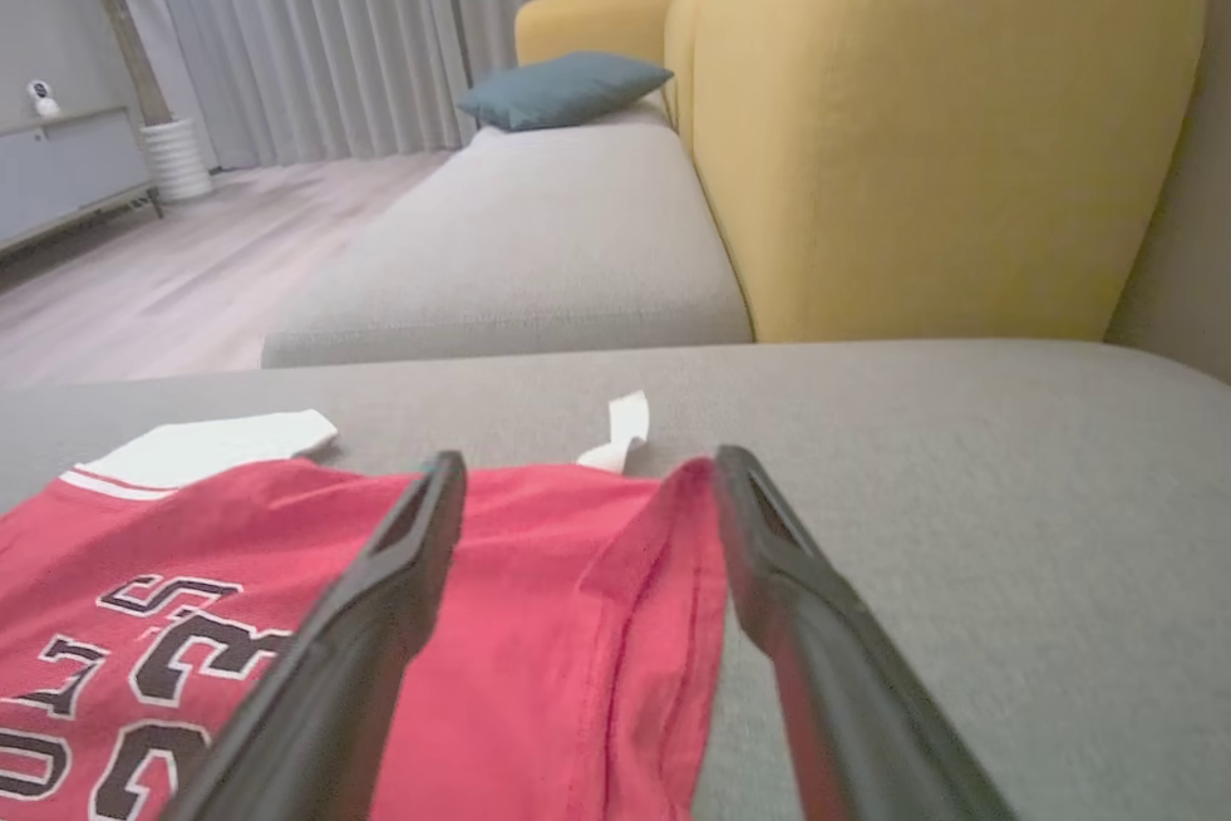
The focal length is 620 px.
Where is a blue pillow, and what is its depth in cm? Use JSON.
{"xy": [565, 91], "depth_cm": 159.5}
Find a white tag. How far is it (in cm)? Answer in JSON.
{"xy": [605, 458], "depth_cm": 32.7}
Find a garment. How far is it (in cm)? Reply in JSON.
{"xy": [113, 603], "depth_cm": 28.7}
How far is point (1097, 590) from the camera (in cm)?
25.2
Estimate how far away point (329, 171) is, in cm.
341.2
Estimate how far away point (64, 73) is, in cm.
270.9
